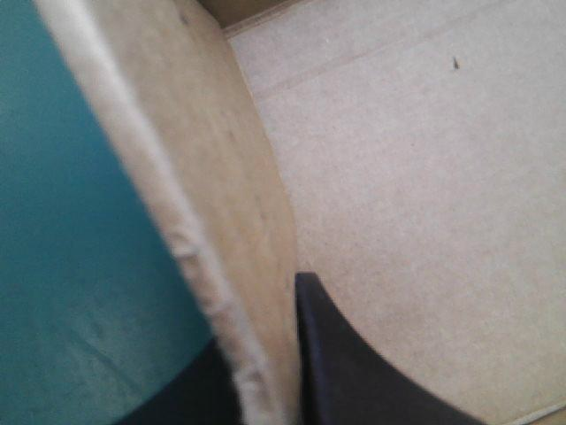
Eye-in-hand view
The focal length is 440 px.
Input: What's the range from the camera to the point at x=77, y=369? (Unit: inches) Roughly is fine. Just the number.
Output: 7
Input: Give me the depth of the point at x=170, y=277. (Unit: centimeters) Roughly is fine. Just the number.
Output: 17
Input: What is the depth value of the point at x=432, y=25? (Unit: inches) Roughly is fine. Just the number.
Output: 7
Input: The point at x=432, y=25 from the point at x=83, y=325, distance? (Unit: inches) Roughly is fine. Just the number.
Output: 7
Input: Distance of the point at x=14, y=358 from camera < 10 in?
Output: Yep
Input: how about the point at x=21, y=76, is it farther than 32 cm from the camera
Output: Nope
